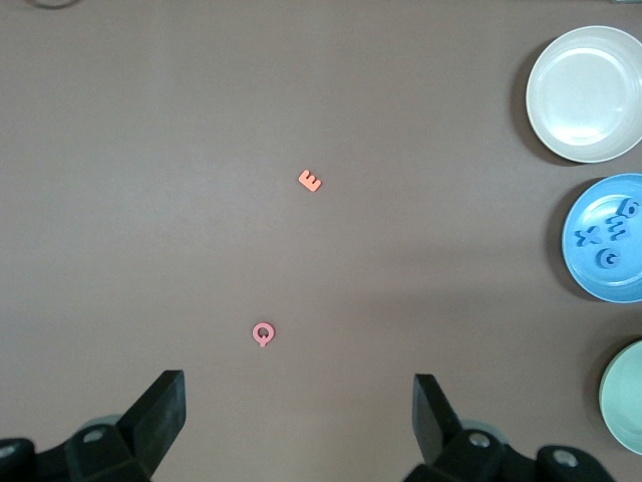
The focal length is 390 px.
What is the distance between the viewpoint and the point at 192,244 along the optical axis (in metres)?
0.610

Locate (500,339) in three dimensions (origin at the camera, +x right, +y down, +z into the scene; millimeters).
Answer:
(283, 152, 623)

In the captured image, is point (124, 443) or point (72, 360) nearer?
point (124, 443)

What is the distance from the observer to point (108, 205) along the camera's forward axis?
0.605 meters

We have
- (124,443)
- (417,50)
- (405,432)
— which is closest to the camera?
(124,443)

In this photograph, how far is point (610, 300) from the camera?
595 mm

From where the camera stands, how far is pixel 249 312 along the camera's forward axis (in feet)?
2.027

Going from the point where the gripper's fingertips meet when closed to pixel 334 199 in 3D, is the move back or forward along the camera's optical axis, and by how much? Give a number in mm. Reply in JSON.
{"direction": "forward", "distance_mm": 442}

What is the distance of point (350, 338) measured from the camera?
62.1cm

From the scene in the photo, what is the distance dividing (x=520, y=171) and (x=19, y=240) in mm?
795

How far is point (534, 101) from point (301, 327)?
500mm

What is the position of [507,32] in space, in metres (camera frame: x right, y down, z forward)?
(0.280, -0.325, 0.589)

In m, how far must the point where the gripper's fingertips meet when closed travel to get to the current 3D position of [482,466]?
0.086

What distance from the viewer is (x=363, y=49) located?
0.590 metres

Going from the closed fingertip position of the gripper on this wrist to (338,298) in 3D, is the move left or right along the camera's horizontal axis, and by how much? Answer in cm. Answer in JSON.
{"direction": "right", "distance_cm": 3.3}

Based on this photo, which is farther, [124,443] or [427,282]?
[427,282]

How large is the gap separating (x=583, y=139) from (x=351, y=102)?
0.363m

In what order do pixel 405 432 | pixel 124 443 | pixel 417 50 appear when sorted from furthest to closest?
pixel 405 432 → pixel 417 50 → pixel 124 443

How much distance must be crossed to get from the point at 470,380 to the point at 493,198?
0.294m

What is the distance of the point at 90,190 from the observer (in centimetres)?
60.4

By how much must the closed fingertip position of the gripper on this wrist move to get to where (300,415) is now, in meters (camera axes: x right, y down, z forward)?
(-0.028, 0.214, 0.466)

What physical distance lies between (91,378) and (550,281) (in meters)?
0.754

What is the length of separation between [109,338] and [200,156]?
0.327 meters

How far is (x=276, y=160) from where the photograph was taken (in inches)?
23.67

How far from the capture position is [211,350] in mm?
622

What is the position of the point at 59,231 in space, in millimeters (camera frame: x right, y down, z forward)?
(-417, -22, 608)
